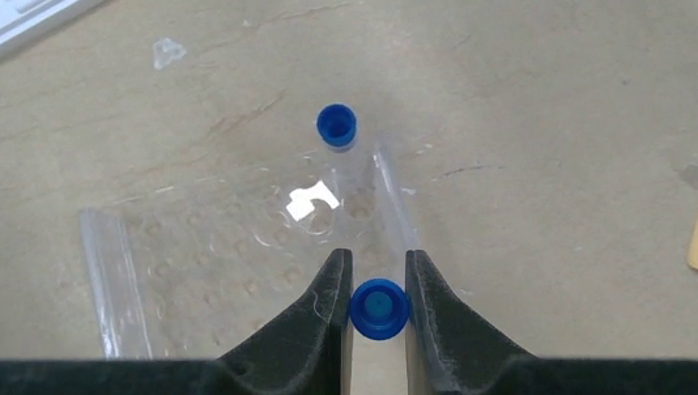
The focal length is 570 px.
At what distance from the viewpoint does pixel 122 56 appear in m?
0.289

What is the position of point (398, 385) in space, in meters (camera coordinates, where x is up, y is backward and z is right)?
(-0.085, -0.256, 0.022)

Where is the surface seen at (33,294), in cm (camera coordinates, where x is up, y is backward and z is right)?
(-4.5, -26.7, -14.4)

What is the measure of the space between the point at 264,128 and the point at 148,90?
61 mm

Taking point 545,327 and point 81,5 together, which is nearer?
point 545,327

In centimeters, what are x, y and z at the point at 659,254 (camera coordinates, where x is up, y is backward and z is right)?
(-2.8, -26.5, 15.1)

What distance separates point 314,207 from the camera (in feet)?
0.895

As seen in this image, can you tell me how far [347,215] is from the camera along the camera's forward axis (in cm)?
27.2

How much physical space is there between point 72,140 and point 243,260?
102 mm

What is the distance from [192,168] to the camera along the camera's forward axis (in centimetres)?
27.8

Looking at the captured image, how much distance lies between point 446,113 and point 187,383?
25.9 cm

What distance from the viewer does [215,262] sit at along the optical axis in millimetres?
268

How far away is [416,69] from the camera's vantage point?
0.286 meters

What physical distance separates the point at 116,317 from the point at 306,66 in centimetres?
14.9

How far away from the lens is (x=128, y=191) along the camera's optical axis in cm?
27.6

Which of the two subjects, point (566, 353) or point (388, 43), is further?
point (388, 43)

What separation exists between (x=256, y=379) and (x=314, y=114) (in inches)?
8.68

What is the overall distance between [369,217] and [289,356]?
0.193 m

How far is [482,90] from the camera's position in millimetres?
283

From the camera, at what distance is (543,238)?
0.880 ft

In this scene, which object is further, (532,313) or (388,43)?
(388,43)
